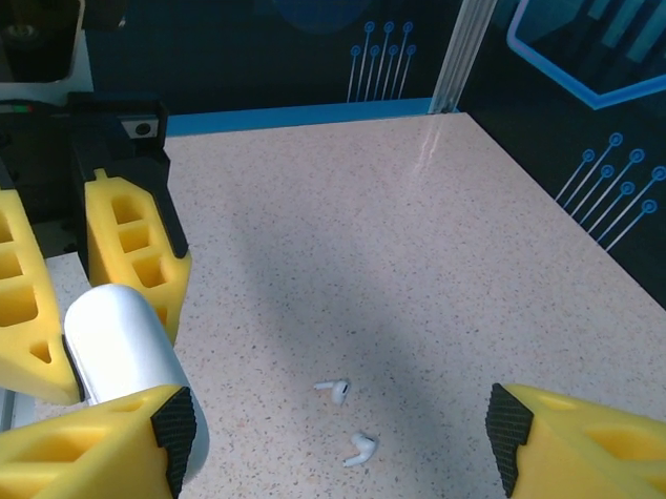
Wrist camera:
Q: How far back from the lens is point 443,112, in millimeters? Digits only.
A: 849
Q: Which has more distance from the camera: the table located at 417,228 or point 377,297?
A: table located at 417,228
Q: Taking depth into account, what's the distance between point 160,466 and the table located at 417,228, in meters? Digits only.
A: 0.515
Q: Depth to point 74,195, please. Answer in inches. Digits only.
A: 6.1
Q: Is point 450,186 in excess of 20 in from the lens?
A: yes
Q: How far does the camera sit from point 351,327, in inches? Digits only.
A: 17.5
